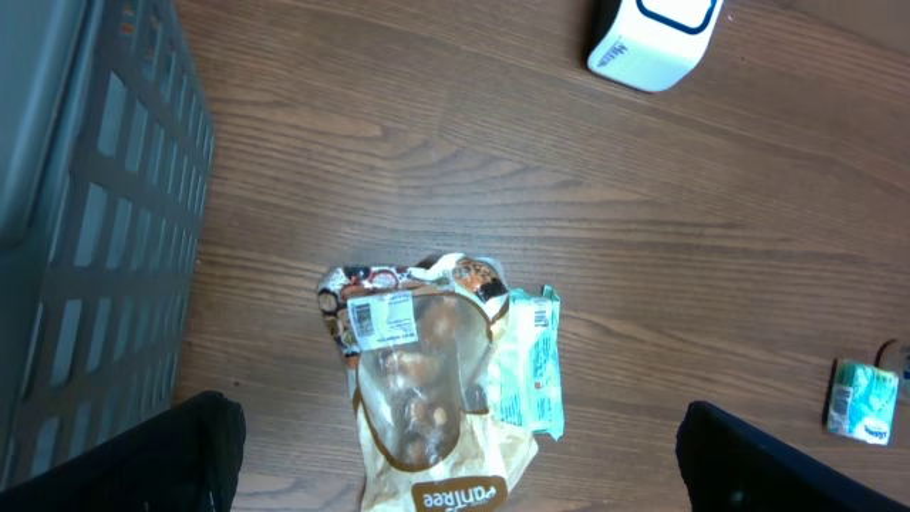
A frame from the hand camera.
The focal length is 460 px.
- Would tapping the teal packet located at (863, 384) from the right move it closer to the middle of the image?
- Yes.
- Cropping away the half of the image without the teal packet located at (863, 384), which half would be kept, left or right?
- Right.
